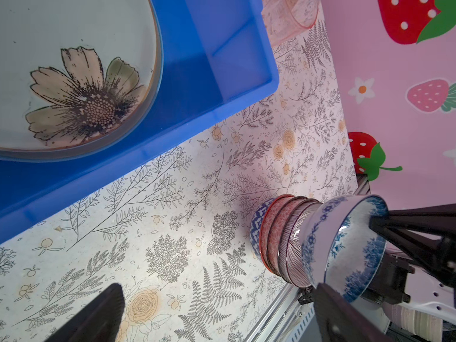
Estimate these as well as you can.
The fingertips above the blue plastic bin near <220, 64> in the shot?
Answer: No.
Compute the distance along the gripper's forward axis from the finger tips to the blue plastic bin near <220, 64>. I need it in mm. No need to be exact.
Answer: 253 millimetres.
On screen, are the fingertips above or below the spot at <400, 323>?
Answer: Above.
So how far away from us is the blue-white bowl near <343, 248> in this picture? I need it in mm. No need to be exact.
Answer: 253 millimetres.
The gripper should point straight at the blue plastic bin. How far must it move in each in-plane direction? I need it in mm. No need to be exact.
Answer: Right 3 millimetres; up 99 millimetres.
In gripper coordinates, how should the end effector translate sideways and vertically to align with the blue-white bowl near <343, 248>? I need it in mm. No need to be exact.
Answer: Right 160 millimetres; down 97 millimetres.
